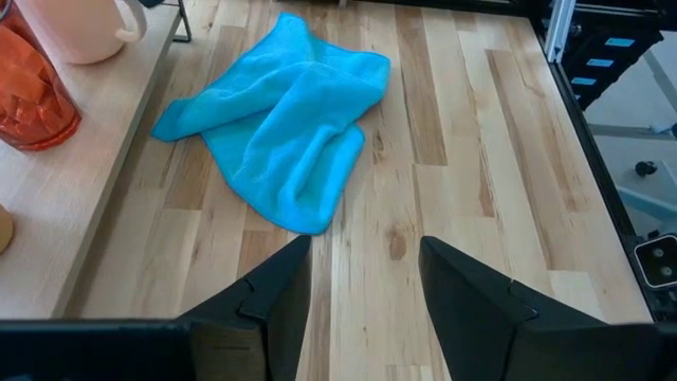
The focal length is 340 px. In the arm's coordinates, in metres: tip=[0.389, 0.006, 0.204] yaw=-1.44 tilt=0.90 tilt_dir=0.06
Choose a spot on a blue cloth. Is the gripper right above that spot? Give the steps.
Blue cloth: pixel (273, 115)
Where the gripper would land: (333, 347)
Offset right in the image ≈ -0.071 m
Offset up in the image ≈ 0.227 m
Image right, in the arm's axes = (cos(yaw), sin(yaw)) = (cos(-1.44), sin(-1.44)) = (0.130, -0.991)
Image up, in the arm's axes = (-sin(yaw), cos(yaw)) = (0.991, 0.130)
Move = offset right × image right + offset up × image up = -0.071 × (0.130, -0.991) + 0.227 × (0.991, 0.130) = (0.216, 0.100) m
Target = tip + move = (0.389, 0.006) + (0.216, 0.100) = (0.605, 0.106) m
Distance to move = √(0.216² + 0.100²) = 0.238 m
Lined up (within 0.02 m)? 0.238 ≥ 0.02, so no
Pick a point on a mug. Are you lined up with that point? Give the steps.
Mug: pixel (83, 33)
Where the gripper would land: (333, 347)
Offset right in the image ≈ -0.257 m
Offset up in the image ≈ 0.270 m
Image right, in the arm's axes = (cos(yaw), sin(yaw)) = (cos(-1.44), sin(-1.44)) = (0.130, -0.991)
Image up, in the arm's axes = (-sin(yaw), cos(yaw)) = (0.991, 0.130)
Move = offset right × image right + offset up × image up = -0.257 × (0.130, -0.991) + 0.270 × (0.991, 0.130) = (0.234, 0.290) m
Target = tip + move = (0.389, 0.006) + (0.234, 0.290) = (0.623, 0.296) m
Distance to move = √(0.234² + 0.290²) = 0.373 m
Lined up (within 0.02 m)? 0.373 ≥ 0.02, so no
